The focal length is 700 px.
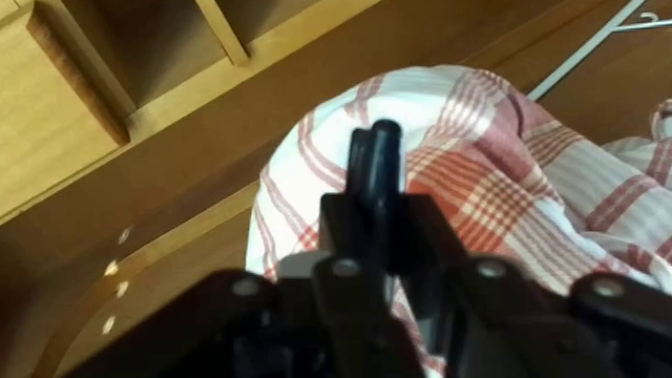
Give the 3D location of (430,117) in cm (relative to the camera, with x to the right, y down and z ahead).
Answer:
(3.6, -2.8, 27.7)

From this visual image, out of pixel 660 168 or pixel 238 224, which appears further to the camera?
pixel 238 224

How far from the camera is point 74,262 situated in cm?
55.4

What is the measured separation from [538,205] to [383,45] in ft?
1.086

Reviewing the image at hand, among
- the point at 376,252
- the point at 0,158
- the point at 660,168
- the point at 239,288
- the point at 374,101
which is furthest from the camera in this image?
the point at 660,168

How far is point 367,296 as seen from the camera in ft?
0.396

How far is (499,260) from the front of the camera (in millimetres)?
137

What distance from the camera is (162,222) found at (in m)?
0.544

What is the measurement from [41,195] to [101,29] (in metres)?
0.104

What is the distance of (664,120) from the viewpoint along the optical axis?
391 millimetres

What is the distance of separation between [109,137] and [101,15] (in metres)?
0.114

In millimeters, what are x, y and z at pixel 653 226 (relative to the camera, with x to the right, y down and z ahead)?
(127, 15, 303)

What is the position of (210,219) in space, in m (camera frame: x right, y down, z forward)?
(-0.097, 0.023, 0.534)

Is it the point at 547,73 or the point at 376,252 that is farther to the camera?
the point at 547,73

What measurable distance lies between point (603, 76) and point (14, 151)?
374mm

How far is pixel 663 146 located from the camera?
35.9 centimetres

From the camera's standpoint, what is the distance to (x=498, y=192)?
25.1 centimetres

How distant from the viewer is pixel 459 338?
0.129 metres

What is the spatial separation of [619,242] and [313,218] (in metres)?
0.115

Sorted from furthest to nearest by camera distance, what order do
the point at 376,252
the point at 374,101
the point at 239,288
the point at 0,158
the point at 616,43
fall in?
the point at 616,43, the point at 0,158, the point at 374,101, the point at 376,252, the point at 239,288

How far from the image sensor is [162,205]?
1.841ft

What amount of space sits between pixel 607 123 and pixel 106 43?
30.8 cm

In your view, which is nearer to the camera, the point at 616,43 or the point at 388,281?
the point at 388,281
